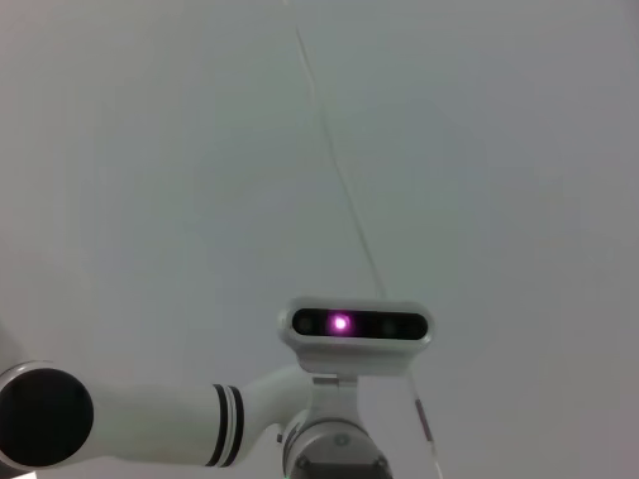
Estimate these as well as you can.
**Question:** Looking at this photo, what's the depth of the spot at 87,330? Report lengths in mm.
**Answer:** approx. 763 millimetres

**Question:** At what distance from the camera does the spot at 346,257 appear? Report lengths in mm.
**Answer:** approx. 785 millimetres

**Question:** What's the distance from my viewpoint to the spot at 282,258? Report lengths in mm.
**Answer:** approx. 781 millimetres

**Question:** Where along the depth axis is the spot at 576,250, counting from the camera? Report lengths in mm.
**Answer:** approx. 799 millimetres

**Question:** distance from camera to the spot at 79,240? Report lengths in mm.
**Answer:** approx. 769 millimetres

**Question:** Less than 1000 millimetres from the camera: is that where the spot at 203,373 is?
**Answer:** yes

